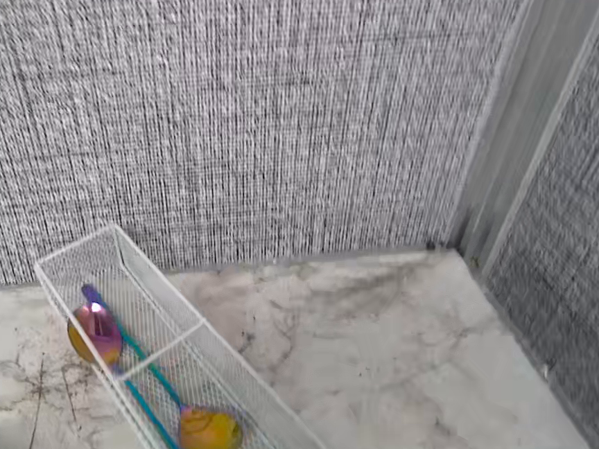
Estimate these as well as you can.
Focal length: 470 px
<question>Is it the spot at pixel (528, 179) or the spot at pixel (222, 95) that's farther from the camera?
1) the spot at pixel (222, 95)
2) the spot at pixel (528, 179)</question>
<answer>2</answer>
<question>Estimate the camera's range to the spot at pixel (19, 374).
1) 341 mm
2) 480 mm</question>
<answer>1</answer>
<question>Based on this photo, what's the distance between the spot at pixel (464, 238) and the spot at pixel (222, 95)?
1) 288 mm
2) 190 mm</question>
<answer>1</answer>
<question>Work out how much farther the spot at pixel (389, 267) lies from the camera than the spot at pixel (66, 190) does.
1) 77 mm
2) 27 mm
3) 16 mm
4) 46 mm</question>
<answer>1</answer>
